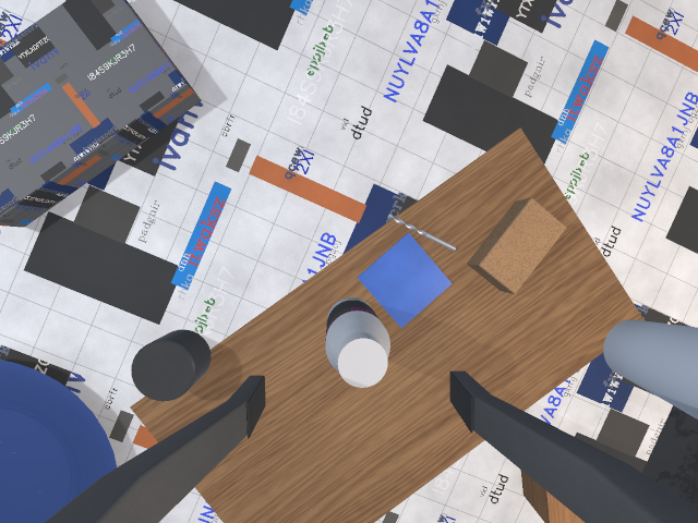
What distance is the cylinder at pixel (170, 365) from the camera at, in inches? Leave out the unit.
9.4
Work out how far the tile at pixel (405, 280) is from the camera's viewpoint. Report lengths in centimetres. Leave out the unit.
28.0
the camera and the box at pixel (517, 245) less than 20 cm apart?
No
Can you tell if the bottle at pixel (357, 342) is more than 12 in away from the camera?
No
